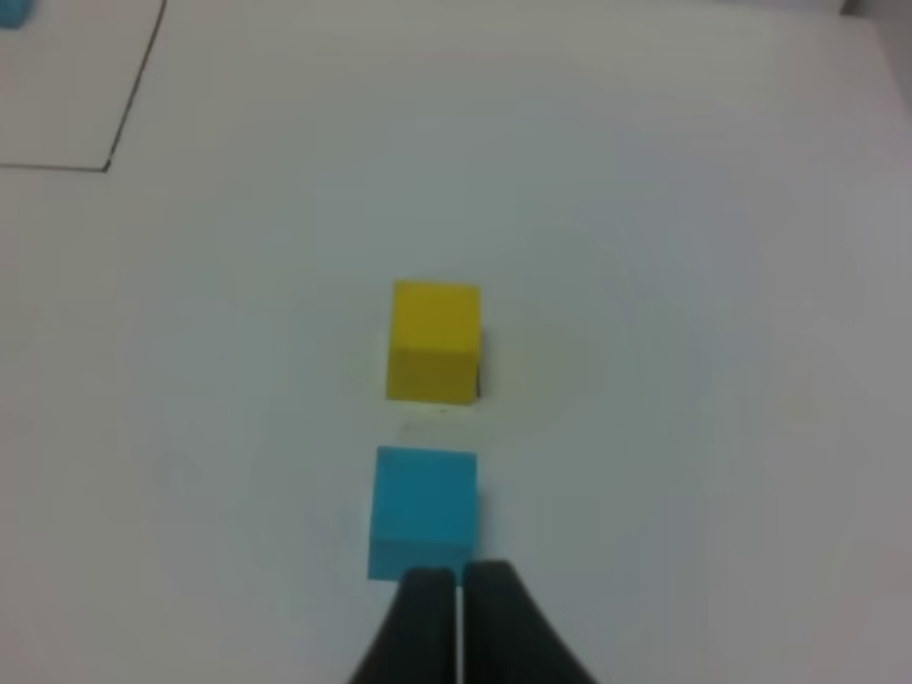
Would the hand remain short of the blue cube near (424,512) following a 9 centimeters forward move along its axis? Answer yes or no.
Yes.

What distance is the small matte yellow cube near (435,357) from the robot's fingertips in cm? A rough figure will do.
About 29 centimeters.

